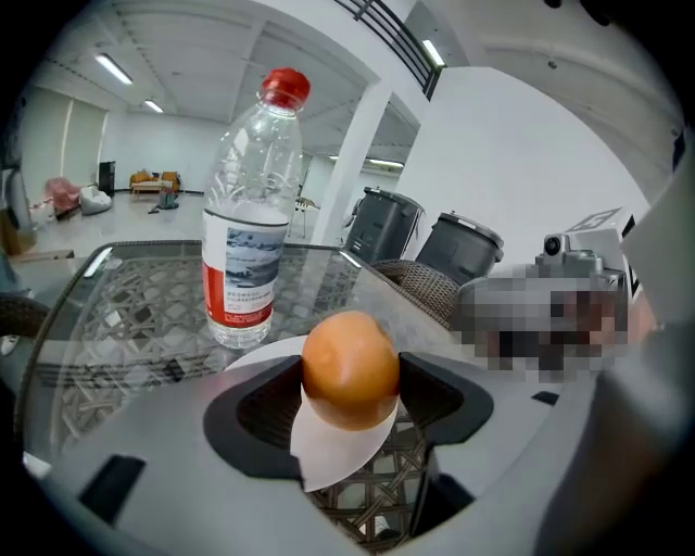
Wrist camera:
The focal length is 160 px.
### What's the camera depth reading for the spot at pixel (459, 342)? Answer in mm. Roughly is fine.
286

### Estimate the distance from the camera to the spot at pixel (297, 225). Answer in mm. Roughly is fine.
4189

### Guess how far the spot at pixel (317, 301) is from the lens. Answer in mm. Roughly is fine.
269

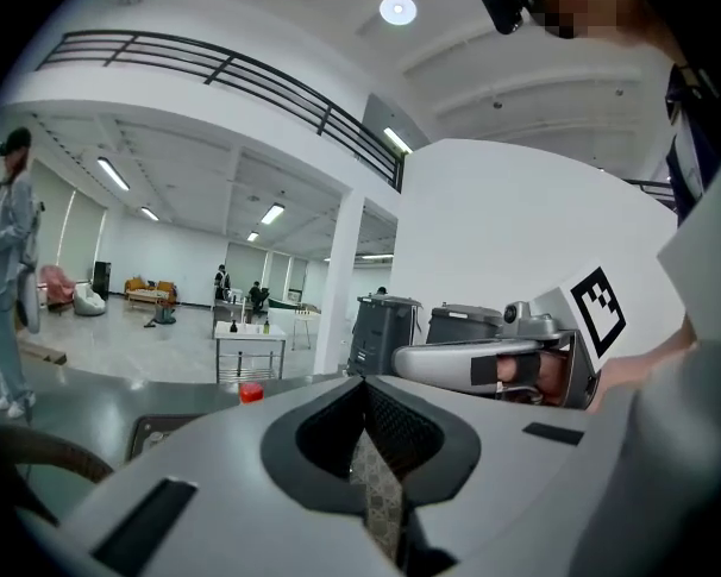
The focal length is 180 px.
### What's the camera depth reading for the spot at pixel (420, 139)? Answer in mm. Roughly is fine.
3475

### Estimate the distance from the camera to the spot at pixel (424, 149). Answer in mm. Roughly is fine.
2480

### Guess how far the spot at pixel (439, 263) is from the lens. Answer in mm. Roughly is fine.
2110

